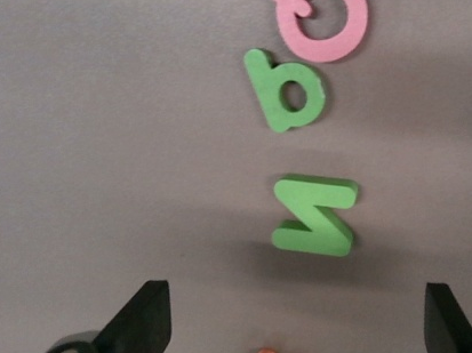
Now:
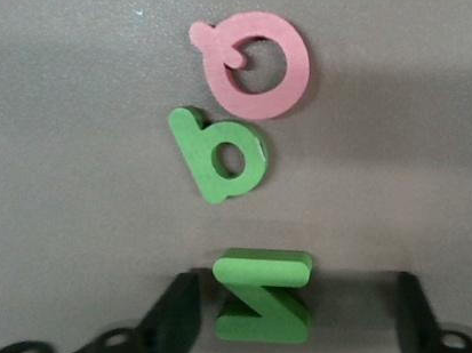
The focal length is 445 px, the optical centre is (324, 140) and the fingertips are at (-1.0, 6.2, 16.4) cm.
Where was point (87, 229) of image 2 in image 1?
[170, 149]
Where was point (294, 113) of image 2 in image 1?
[351, 58]
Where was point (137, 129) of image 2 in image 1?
[216, 67]
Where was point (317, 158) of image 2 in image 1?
[368, 99]
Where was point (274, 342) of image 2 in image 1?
[321, 255]
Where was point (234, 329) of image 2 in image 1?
[288, 240]
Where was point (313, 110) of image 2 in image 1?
[367, 56]
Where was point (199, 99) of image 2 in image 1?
[270, 43]
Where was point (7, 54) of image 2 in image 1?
out of view
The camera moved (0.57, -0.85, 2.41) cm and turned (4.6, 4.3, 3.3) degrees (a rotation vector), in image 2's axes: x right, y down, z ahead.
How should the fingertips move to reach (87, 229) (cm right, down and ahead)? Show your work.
Same point in image 1: (170, 149)
Lens distortion: small
Corrected for the turn = (170, 149) rotated by (-4.6, -4.3, -3.3) degrees = (132, 196)
Parallax in x = 132 - 87 = 45 px
Pixels from centre = 132 - 324 = -192 px
Depth = (focal length × move right - pixels from centre × move ahead) / parallax = (445 × 0.57 - (-192) × 2.41) / 45 = (253.65 - (-462.72)) / 45 = 716.37 / 45 = 15.9 cm
Right of the camera = (x - centre x) × depth / focal length = (87 - 324) × 15.9 / 445 = -8.5 cm
Down from the camera = (y - centre y) × depth / focal length = (229 - 140) × 15.9 / 445 = 3.2 cm
From the fingertips = (right, down, depth) - fingertips = (-8.5, 3.2, 15.9) - (-1.0, 6.2, 16.4) = (-7.5, -3.0, -0.5) cm
Between the fingers? no
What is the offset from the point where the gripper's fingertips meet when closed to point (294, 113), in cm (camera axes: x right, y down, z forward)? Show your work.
Same point in image 1: (351, 58)
Lens distortion: small
Corrected for the turn = (351, 58) rotated by (-4.6, -4.3, -3.3) degrees = (314, 94)
Parallax in x = 314 - 294 = 20 px
Pixels from centre = 314 - 324 = -10 px
Depth = (focal length × move right - pixels from centre × move ahead) / parallax = (445 × 0.57 - (-10) × 2.41) / 20 = (253.65 - (-24.1)) / 20 = 277.75 / 20 = 13.9 cm
Right of the camera = (x - centre x) × depth / focal length = (294 - 324) × 13.9 / 445 = -0.9 cm
Down from the camera = (y - centre y) × depth / focal length = (113 - 140) × 13.9 / 445 = -0.8 cm
From the fingertips = (right, down, depth) - fingertips = (-0.9, -0.8, 13.9) - (-1.0, 6.2, 16.4) = (0.1, -7.0, -2.5) cm
Between the fingers? no
